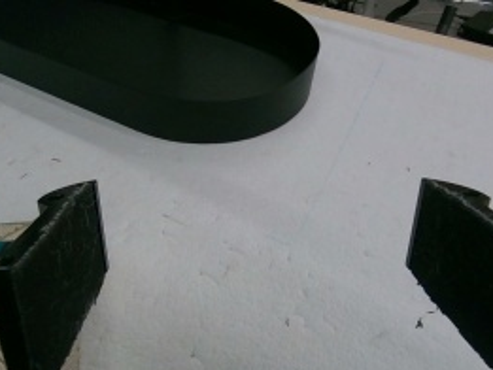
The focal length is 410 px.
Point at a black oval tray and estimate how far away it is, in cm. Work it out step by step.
Location: (193, 70)
Edges: (2, 71), (312, 71)
Size in the image = 312 − 2 = 310 px
Physical size ≈ 21.1 cm
Depth = focal length × physical size / size in the image = 410 × 21.1 / 310 = 27.9 cm
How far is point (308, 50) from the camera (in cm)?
28.8
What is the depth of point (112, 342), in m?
0.165
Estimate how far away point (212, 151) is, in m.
0.243
